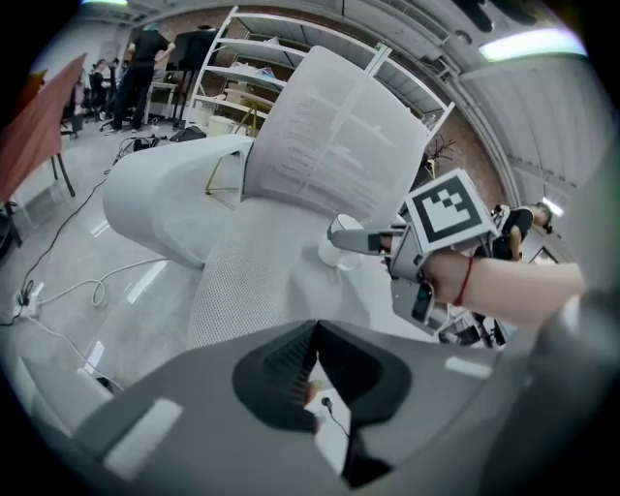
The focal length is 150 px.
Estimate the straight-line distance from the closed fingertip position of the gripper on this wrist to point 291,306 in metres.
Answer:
0.109

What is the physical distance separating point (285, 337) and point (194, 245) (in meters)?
0.745

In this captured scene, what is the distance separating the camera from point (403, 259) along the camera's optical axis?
131 mm

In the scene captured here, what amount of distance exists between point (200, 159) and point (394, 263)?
0.749 ft

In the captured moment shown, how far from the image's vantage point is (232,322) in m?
0.153

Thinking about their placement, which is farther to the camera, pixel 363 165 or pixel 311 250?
pixel 363 165

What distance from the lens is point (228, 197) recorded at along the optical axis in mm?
935

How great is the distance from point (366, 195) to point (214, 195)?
99.4 cm

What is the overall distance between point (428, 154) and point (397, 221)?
7.028 feet

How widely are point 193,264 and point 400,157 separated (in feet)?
1.826

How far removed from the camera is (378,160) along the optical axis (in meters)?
0.361

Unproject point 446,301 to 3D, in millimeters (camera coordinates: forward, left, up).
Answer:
(123, -145, -61)

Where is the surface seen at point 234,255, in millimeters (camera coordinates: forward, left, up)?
(216, 128, -13)

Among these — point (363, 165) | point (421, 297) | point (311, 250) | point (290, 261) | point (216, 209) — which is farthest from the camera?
point (216, 209)

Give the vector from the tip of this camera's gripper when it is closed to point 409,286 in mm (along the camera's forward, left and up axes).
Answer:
(31, -96, 10)

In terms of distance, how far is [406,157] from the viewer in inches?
14.17

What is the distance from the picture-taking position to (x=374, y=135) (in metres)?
0.322

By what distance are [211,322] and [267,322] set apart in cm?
7.0

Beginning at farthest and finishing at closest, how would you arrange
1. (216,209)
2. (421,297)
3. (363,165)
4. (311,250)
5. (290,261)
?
(216,209), (363,165), (311,250), (290,261), (421,297)

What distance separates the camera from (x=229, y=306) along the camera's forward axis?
6.42 inches

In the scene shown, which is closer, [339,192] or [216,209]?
[339,192]

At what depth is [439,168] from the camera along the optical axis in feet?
5.799

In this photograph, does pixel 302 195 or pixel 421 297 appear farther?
pixel 302 195

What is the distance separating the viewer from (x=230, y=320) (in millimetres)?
153

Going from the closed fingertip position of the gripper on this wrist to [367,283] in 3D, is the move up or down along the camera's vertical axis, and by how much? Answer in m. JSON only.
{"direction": "down", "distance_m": 0.033}

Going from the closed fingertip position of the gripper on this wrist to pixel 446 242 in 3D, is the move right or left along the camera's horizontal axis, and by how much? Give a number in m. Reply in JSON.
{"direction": "right", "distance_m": 0.101}

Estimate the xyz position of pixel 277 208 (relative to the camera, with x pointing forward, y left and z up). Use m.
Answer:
(0.361, 0.095, 0.098)
